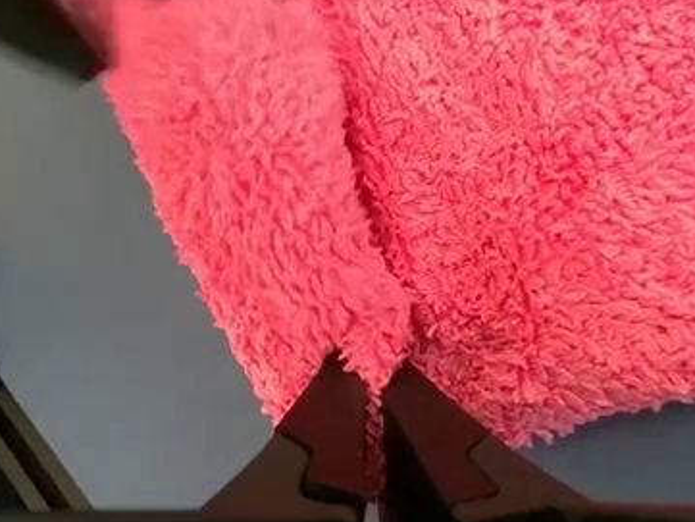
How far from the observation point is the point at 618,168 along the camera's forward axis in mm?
113

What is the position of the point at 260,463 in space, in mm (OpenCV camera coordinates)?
(-9, 22, 65)

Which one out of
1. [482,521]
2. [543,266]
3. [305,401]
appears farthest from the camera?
[543,266]

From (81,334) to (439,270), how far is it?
96 millimetres

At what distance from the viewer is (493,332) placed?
0.113 m

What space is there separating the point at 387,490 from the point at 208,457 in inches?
2.79

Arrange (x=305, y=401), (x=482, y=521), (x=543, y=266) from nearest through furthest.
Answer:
(x=482, y=521) < (x=305, y=401) < (x=543, y=266)

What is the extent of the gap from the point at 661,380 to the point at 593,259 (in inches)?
0.89

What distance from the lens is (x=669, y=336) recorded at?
0.350ft

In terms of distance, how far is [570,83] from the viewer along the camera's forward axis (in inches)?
4.55

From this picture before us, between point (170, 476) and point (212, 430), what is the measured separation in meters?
0.016

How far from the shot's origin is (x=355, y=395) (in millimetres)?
86

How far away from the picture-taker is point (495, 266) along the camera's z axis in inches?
4.61

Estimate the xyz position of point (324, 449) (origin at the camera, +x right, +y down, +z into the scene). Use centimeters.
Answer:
(-0.3, 2.1, 6.9)

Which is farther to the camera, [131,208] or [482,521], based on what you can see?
[131,208]

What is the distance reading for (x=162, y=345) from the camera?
14.8 centimetres

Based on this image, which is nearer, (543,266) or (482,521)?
(482,521)

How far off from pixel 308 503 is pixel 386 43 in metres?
0.094

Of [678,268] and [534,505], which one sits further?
[678,268]

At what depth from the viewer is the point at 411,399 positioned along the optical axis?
8.5 centimetres

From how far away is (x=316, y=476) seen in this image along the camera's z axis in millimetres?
63

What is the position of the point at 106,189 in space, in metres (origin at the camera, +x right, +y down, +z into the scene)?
(-0.062, -0.018, 0.156)
